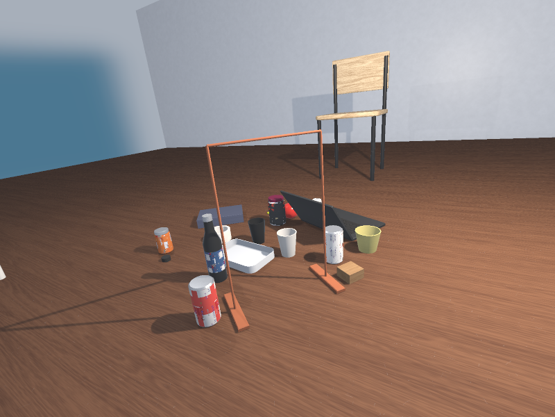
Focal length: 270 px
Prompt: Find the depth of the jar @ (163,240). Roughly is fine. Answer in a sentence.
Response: The jar @ (163,240) is at a depth of 1113mm.

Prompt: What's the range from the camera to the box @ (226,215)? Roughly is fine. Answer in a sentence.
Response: The box @ (226,215) sits 1374mm from the camera.

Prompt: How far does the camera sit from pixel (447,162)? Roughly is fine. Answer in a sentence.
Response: Seen from the camera, pixel (447,162) lies at a depth of 2230mm.

